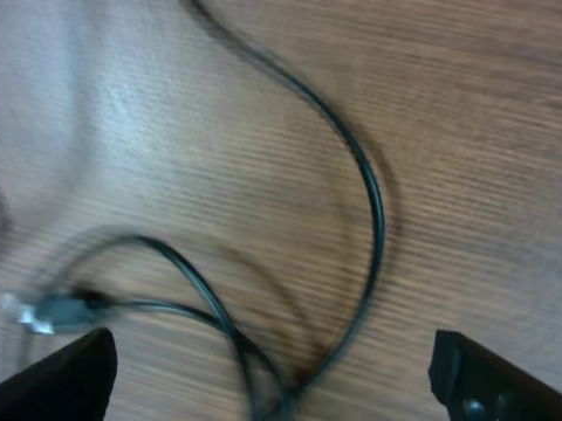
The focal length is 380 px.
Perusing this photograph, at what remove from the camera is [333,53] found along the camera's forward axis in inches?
4.88

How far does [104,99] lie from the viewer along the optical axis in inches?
5.26

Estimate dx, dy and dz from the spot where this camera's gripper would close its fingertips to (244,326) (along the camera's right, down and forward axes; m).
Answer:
(-0.012, 0.006, 0.037)

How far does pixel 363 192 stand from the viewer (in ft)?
0.409

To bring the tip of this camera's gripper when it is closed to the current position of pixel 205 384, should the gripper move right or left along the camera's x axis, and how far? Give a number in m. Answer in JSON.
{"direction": "left", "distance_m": 0.026}

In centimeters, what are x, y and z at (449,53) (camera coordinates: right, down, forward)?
(5.3, -5.0, 12.0)

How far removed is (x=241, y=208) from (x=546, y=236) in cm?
9.8

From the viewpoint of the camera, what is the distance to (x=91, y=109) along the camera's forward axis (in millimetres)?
134

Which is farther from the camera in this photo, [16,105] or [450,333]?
[16,105]

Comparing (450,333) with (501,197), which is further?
(501,197)

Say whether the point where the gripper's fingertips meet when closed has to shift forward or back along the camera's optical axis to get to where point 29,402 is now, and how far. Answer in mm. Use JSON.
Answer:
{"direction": "back", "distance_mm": 32}

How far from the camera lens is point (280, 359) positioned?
13.0 cm

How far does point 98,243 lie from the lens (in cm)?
13.6

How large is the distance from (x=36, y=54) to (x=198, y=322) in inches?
4.45

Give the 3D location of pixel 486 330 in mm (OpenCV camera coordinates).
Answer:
(66, 39, 122)

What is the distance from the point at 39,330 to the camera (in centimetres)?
14.0

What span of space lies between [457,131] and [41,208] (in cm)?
14.7

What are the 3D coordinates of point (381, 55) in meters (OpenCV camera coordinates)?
(0.032, -0.050, 0.122)

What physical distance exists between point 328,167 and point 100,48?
0.299ft

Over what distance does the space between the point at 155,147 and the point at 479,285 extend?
11.8 cm

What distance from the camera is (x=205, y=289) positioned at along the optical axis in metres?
0.132

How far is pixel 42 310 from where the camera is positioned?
14.0 cm

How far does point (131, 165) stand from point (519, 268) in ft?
0.439

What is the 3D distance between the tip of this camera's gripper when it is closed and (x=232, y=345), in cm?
4.3

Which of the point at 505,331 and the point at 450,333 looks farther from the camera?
the point at 505,331
